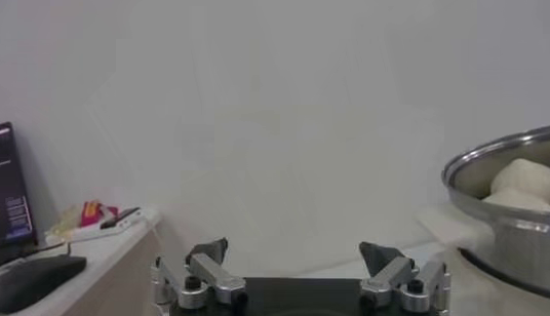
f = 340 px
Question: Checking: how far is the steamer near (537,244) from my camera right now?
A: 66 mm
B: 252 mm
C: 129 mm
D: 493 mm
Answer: B: 252 mm

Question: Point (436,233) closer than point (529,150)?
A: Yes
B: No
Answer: A: Yes

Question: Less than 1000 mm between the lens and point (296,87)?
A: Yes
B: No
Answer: A: Yes

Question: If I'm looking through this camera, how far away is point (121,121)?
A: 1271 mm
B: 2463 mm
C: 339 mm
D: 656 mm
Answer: D: 656 mm

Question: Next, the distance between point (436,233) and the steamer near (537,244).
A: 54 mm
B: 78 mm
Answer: B: 78 mm

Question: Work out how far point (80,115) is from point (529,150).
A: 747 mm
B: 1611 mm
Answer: A: 747 mm

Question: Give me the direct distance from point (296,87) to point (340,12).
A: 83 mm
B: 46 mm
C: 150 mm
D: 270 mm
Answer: C: 150 mm

